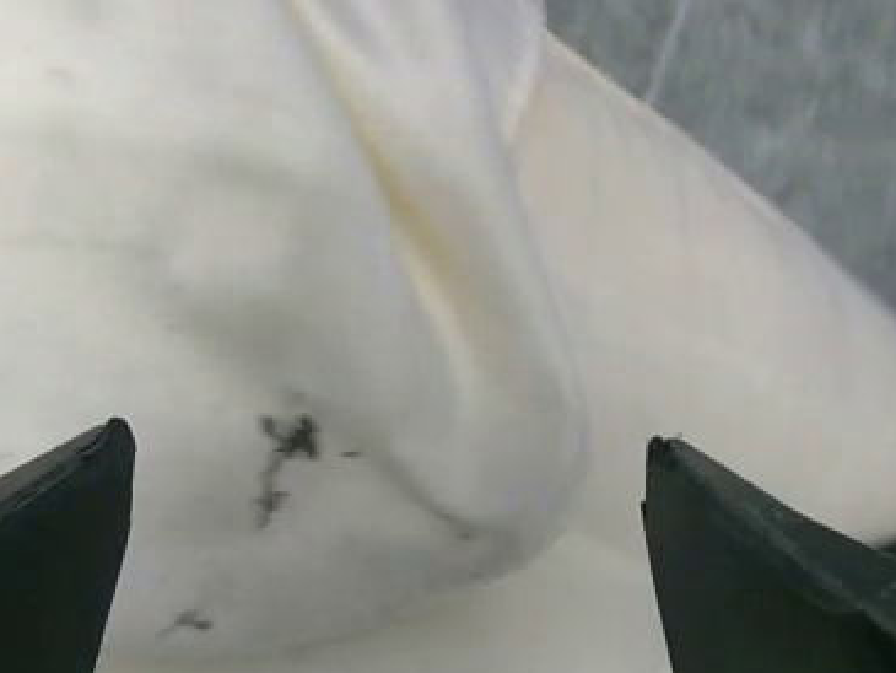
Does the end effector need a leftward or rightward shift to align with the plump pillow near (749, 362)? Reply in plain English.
Right, judging by the image.
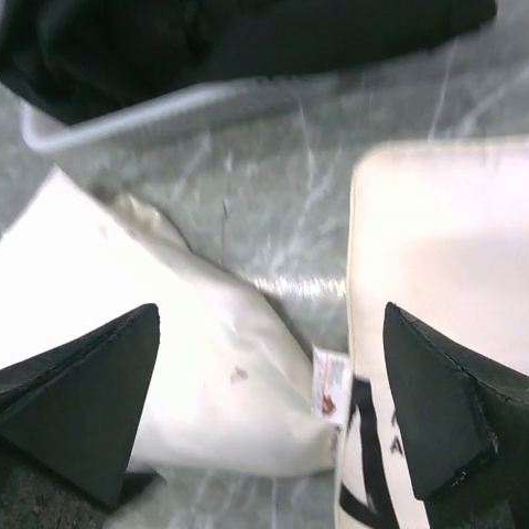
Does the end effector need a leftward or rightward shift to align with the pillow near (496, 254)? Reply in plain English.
Right, judging by the image.
